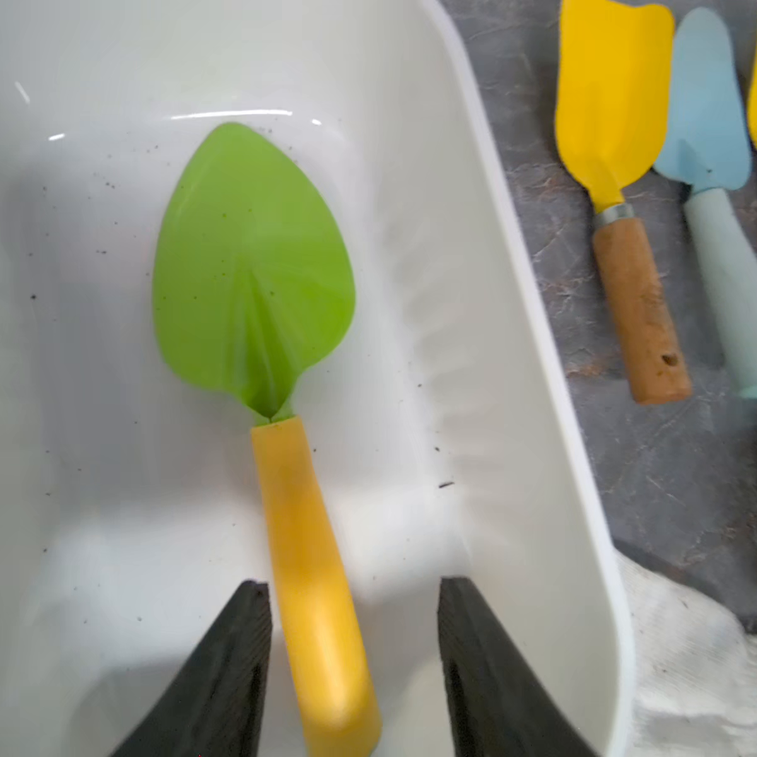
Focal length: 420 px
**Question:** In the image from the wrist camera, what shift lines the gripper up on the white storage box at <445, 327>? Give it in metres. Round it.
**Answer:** right by 0.03 metres; up by 0.03 metres

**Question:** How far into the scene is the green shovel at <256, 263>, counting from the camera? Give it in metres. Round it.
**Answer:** 0.14 metres

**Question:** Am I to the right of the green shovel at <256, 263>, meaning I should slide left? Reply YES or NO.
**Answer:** YES

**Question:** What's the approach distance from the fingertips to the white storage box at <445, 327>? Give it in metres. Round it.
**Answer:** 0.08 metres

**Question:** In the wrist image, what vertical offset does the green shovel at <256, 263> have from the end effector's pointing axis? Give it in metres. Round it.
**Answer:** up by 0.05 metres

